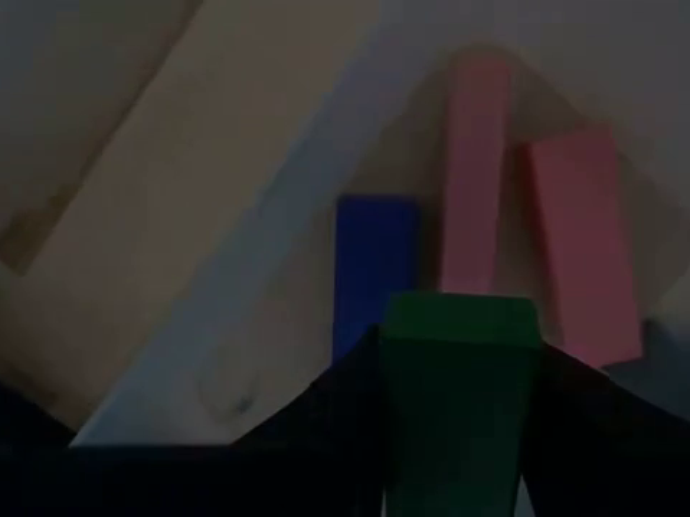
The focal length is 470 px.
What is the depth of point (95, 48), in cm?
14.6
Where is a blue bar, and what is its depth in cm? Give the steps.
Position in the image: (372, 267)
Endpoints: (335, 279), (418, 281)
Span in the image = sqrt((418 - 335)^2 + (281 - 279)^2) = 83 px
Physical span ≈ 2.5 cm
Depth = focal length * physical span / span in the image = 470 * 2.5 / 83 = 14.2 cm
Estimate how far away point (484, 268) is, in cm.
13.6
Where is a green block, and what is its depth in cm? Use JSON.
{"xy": [455, 389], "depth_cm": 7.5}
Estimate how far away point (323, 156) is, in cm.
15.3
